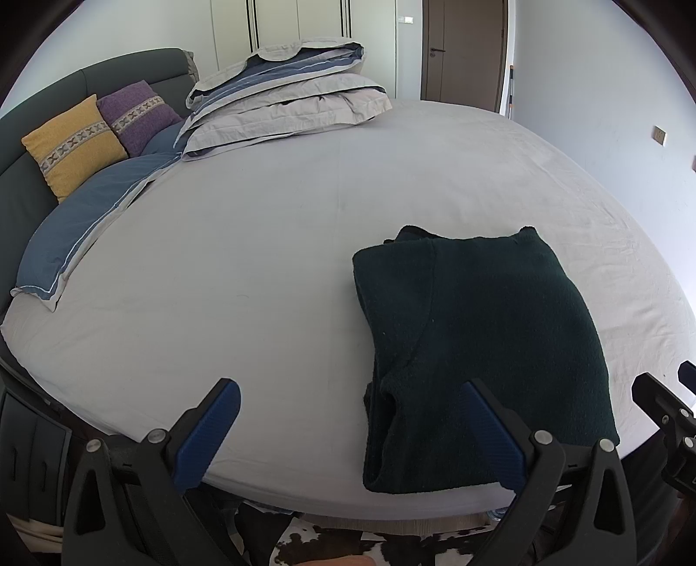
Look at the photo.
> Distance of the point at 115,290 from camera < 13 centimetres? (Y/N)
N.
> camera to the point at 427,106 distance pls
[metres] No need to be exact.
Somewhere near 1.03 metres.
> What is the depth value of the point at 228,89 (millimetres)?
Depth: 636 millimetres.
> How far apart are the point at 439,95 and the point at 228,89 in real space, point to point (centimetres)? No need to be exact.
Estimated: 257 centimetres.
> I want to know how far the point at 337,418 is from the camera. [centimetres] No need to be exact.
It's about 20 centimetres away.
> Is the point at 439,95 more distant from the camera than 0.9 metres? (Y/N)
Y.
